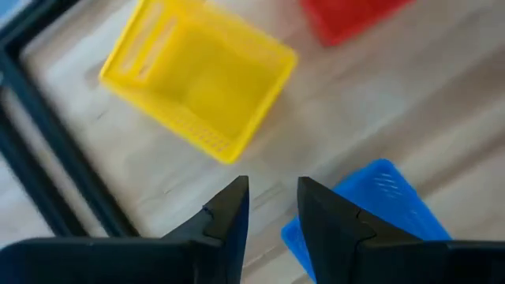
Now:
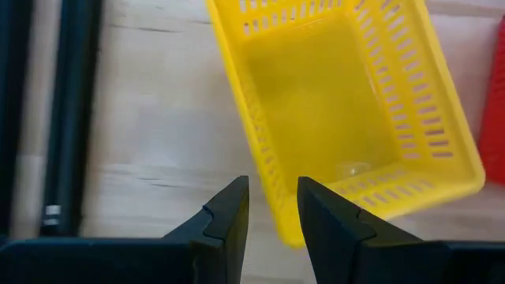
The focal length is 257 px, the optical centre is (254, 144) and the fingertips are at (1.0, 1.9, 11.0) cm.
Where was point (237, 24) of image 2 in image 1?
[133, 77]
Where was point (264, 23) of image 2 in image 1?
[148, 64]
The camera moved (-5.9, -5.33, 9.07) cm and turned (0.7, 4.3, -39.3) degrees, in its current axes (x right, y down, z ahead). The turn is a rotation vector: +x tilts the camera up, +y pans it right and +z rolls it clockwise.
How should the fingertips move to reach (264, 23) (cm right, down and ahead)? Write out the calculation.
Match in image 1: (148, 64)
Lens distortion: small
With the camera's turn undone = (148, 64) rotated by (-0.7, -4.3, 39.3) degrees = (203, 9)
Shift in x = 203 - 264 = -61 px
Pixels from centre = 203 - 254 = -51 px
Depth = (focal length * move right - pixels from centre * move ahead) / shift = (257 * (-5.9) - (-51) * 9.07) / (-61) = (-1516.3 - (-462.57)) / (-61) = -1053.73 / (-61) = 17.3 cm
Right of the camera = (x - centre x) * depth / focal length = (264 - 254) * 17.3 / 257 = 0.7 cm
Down from the camera = (y - centre y) * depth / focal length = (23 - 144) * 17.3 / 257 = -8.1 cm
From the fingertips = (right, down, depth) - fingertips = (0.7, -8.1, 17.3) - (1.0, 1.9, 11.0) = (-0.3, -10.0, 6.3) cm
Would the fingertips close on that exact spot? no
